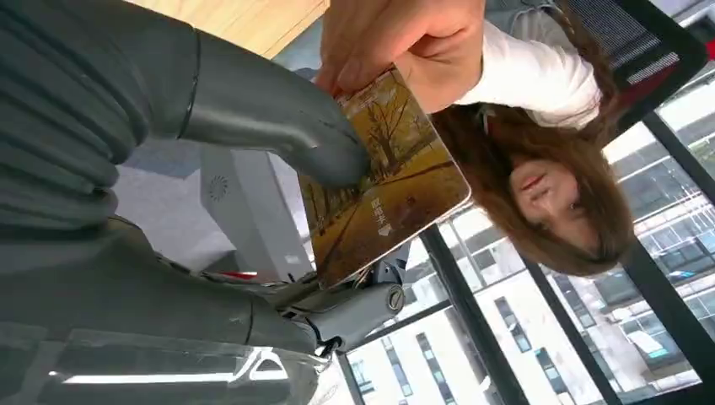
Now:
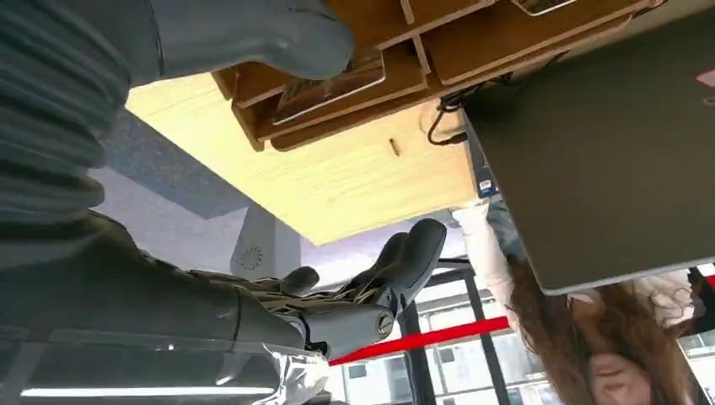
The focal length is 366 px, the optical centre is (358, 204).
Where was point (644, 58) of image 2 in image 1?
out of view
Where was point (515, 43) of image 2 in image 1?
out of view
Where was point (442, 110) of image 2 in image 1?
out of view
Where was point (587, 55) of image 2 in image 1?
out of view
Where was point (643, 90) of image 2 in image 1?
out of view
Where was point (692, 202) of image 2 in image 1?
out of view
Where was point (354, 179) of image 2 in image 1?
out of view
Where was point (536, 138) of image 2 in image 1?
out of view
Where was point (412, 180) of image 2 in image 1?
out of view
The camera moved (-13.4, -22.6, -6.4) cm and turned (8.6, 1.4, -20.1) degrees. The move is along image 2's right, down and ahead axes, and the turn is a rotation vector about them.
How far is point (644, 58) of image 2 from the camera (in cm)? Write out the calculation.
Match in image 1: out of view, so can't triangulate
Depth ≈ 30.8 cm
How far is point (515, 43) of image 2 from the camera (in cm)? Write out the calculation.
Match in image 1: out of view, so can't triangulate
Depth ≈ 18.3 cm
